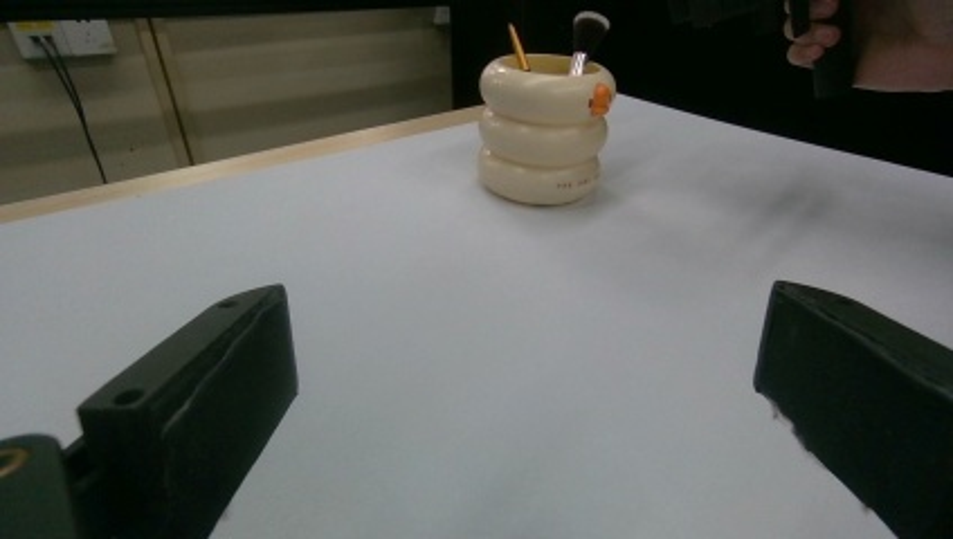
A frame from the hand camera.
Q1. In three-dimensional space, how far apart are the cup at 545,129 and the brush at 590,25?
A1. 93 millimeters.

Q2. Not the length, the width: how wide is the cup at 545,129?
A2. 95 millimeters.

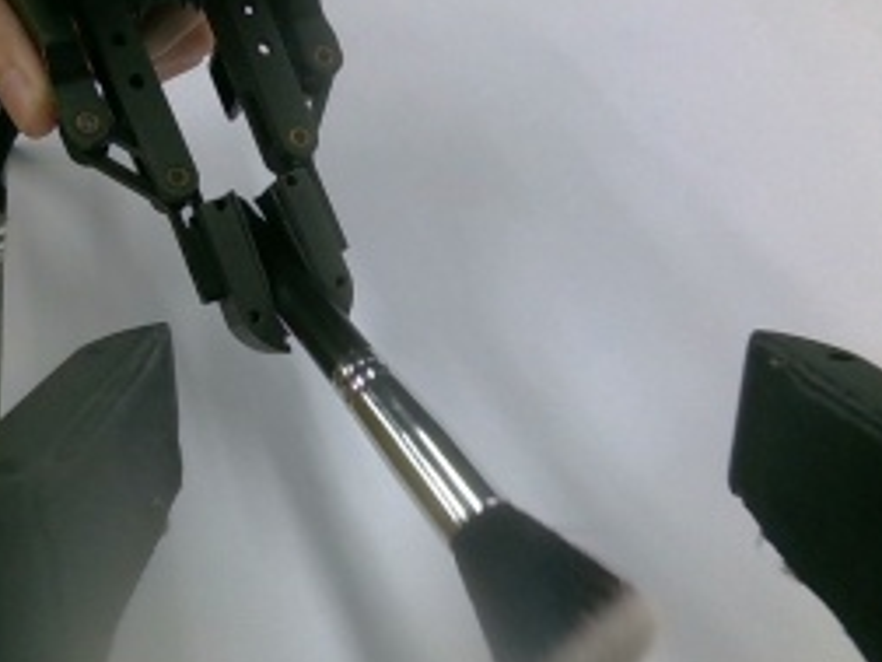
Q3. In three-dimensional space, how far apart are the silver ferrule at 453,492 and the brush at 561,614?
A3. 29 millimeters.

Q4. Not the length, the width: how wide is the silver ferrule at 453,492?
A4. 11 millimeters.

